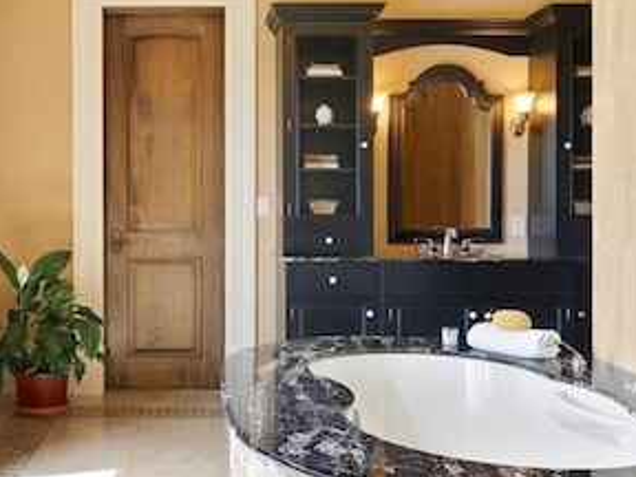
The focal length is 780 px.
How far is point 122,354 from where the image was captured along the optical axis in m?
4.86

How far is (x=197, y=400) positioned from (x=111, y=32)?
7.60 feet

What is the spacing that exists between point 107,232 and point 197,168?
2.25ft

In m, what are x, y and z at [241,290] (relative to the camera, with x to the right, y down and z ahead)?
(-0.46, 0.31, 4.71)

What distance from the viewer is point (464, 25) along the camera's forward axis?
15.2 ft

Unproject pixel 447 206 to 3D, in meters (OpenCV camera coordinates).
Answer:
(0.79, -0.20, 4.75)

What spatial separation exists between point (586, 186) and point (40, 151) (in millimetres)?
3223

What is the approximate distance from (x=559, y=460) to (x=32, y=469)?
2.34 m

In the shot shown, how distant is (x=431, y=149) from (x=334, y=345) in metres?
2.12

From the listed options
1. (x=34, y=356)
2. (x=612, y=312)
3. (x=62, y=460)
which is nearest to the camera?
(x=612, y=312)

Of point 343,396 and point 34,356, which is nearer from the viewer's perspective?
point 343,396

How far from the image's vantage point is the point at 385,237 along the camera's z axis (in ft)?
15.6

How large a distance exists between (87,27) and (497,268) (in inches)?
110

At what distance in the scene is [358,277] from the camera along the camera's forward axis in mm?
4272

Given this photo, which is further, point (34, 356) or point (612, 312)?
point (34, 356)

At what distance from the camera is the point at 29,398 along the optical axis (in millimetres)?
4390

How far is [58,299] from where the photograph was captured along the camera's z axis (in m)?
4.30

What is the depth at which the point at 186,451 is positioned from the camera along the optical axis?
372 centimetres

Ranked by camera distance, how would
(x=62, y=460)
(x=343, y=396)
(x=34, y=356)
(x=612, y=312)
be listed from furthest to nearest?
(x=34, y=356) > (x=62, y=460) > (x=612, y=312) > (x=343, y=396)

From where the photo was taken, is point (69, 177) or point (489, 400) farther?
point (69, 177)

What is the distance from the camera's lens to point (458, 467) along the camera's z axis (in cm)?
165

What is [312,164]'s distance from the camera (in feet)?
14.8

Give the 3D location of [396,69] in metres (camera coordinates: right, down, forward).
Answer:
(0.47, -1.02, 4.72)
